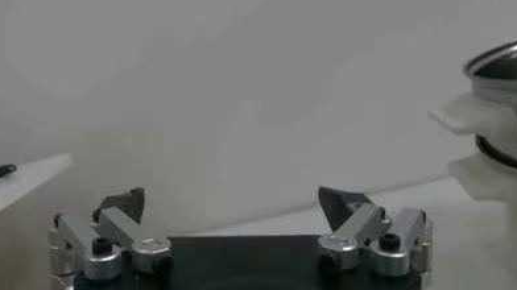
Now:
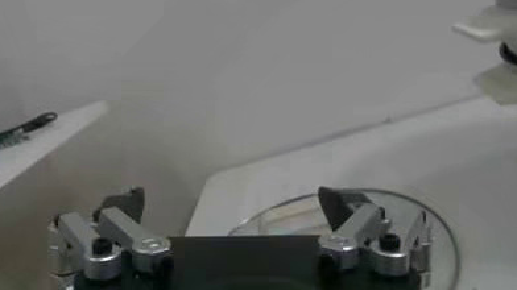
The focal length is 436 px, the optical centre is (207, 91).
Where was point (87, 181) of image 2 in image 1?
[46, 235]
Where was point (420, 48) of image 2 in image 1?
[397, 121]
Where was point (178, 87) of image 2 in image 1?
[150, 143]
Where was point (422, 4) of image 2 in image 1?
[401, 78]
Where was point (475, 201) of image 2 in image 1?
out of view
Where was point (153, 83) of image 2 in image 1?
[124, 137]
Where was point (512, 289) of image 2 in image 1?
out of view
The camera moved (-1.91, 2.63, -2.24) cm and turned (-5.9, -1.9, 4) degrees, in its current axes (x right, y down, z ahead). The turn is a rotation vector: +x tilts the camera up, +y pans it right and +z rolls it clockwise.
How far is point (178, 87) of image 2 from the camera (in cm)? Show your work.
In image 1: (150, 143)
Lens distortion: small
With the camera's turn undone = (150, 143) rotated by (5.9, 1.9, -4) degrees = (167, 101)
Parallax in y = 101 - 87 = 14 px
Pixels from centre = 101 - 91 = 10 px
Depth = (focal length * move down - pixels from centre * move ahead) / parallax = (436 * 2.63 - 10 * (-2.24)) / 14 = (1146.68 - (-22.4)) / 14 = 1169.08 / 14 = 83.5 cm
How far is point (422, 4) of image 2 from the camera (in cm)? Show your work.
In image 1: (401, 78)
Lens distortion: small
With the camera's turn undone = (401, 78) rotated by (5.9, 1.9, -4) degrees = (418, 18)
Parallax in y = 18 - 4 = 14 px
Pixels from centre = 18 - 91 = -73 px
Depth = (focal length * move down - pixels from centre * move ahead) / parallax = (436 * 2.63 - (-73) * (-2.24)) / 14 = (1146.68 - 163.52) / 14 = 983.16 / 14 = 70.2 cm
